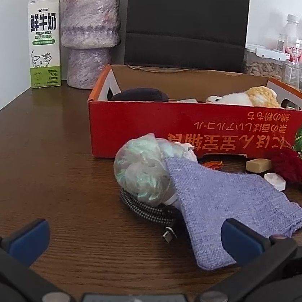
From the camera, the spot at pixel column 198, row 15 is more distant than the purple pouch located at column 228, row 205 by twenty-seven centimetres.
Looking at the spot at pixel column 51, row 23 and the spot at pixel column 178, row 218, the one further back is the spot at pixel column 51, row 23.
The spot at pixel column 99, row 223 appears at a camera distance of twenty-three centimetres.
